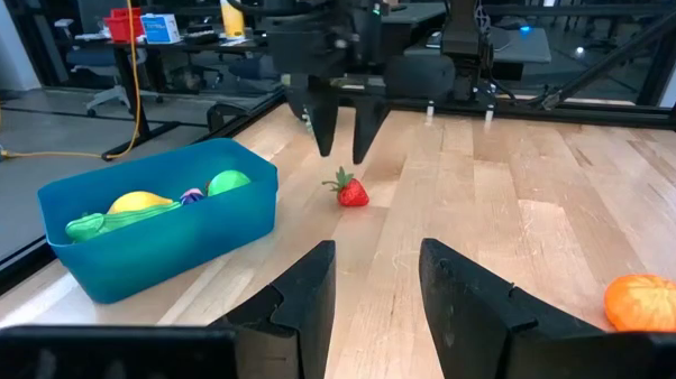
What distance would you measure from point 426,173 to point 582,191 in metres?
0.184

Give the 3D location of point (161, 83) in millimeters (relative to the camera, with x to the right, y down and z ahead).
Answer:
(-1739, -1042, 3589)

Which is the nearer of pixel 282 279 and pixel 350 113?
pixel 282 279

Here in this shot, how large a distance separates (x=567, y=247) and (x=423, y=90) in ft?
0.677

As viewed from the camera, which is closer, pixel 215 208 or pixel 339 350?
pixel 339 350

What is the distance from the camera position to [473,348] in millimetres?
71

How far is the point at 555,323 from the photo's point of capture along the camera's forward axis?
0.195 feet

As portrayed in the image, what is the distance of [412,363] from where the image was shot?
234 millimetres

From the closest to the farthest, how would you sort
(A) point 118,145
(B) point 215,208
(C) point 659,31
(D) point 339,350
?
(D) point 339,350 → (B) point 215,208 → (C) point 659,31 → (A) point 118,145

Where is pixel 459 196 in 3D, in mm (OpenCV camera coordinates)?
(142, 9, 423)

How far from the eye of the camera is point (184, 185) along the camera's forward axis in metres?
0.406

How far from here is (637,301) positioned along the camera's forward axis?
240mm

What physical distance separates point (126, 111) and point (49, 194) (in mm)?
3590

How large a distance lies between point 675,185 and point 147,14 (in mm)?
2407

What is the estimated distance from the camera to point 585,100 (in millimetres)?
674

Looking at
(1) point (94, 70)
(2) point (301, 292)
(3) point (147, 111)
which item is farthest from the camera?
(3) point (147, 111)

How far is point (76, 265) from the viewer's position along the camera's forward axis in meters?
0.263

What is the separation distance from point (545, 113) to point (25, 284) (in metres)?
0.749

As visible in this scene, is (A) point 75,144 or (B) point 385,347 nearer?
(B) point 385,347

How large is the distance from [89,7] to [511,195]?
393.3 centimetres

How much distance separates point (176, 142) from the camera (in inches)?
108.16

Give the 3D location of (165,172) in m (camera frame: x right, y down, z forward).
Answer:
(-0.185, -0.018, 0.390)

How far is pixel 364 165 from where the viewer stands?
50.1 cm
